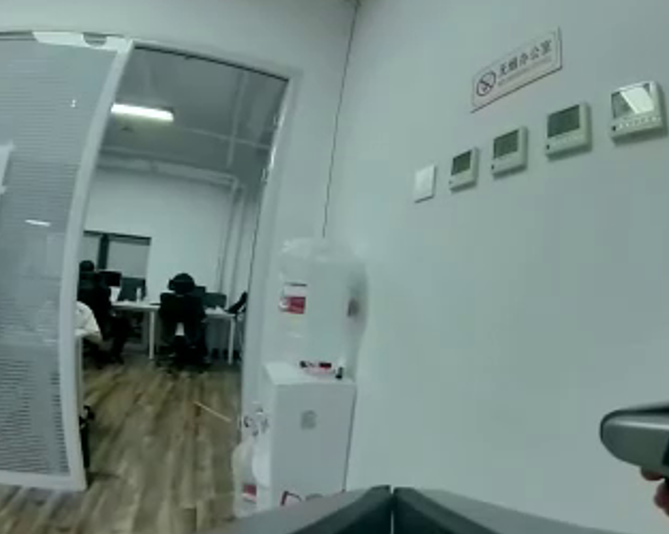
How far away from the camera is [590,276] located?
402mm

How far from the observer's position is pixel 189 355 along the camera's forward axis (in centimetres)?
400.7

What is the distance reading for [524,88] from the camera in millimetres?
587

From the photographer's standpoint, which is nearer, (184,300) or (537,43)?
(537,43)

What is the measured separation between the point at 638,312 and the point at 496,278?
279mm

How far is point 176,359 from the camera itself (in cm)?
403.4

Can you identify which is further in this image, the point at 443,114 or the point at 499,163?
the point at 443,114

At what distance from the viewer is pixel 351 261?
1121mm

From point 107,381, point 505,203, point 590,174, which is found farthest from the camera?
point 107,381

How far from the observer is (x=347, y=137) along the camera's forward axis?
1551mm

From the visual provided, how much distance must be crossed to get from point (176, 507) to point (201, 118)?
355.9 cm

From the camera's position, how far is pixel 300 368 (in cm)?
105.6

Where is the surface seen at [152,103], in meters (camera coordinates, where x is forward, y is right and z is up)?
(3.182, -1.906, 1.743)

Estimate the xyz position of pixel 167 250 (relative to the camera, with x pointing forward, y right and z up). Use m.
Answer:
(4.441, -2.323, 0.273)

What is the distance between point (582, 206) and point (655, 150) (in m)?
0.142

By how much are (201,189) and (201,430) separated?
3456mm

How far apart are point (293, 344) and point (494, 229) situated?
0.724 m

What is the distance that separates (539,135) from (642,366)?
1.482 feet

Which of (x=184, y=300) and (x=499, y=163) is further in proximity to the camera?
(x=184, y=300)

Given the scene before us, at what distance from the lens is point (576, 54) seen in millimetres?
473

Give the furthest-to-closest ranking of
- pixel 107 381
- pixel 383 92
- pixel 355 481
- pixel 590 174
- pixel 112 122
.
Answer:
pixel 112 122 > pixel 107 381 > pixel 383 92 > pixel 355 481 > pixel 590 174

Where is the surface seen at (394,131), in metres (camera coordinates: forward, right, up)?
(1.111, 0.197, 0.480)

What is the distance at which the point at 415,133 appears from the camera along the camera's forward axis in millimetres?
974
